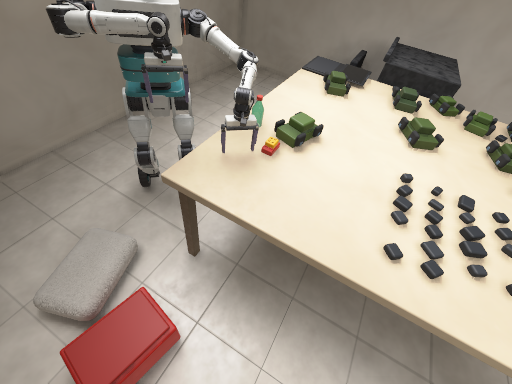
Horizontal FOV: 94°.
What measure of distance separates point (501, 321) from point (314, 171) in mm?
818

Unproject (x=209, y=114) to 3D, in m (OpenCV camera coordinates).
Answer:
(-0.523, -0.872, 2.682)

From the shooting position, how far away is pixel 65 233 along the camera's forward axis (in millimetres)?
1530

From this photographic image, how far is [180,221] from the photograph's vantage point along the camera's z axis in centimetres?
170.1

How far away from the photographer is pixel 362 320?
55.48 inches

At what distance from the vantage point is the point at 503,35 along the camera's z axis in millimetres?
2328

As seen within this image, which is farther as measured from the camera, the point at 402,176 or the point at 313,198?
the point at 402,176

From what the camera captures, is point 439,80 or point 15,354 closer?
point 15,354

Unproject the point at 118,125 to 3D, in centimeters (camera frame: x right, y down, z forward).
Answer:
(-134.9, -65.3, 233.9)

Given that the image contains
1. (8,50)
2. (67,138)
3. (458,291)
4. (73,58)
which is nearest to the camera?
(458,291)

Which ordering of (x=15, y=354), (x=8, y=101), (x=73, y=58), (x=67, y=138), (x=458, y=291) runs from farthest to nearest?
(x=67, y=138) > (x=73, y=58) > (x=8, y=101) > (x=15, y=354) > (x=458, y=291)

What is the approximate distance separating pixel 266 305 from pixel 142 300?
673 mm

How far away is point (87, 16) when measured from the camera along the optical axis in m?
0.75

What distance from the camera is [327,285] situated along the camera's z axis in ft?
5.00

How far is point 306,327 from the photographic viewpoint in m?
1.34

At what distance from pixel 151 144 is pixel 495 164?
2522 mm

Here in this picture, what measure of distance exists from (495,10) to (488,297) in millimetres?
2928

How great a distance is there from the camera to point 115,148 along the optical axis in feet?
6.94

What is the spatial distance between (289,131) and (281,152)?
126mm

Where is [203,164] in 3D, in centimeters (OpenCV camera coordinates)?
(-23.7, -12.4, 107.8)

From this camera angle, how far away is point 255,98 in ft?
10.09

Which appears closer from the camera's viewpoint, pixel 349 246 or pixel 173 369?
pixel 349 246

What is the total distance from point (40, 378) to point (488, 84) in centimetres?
430.1
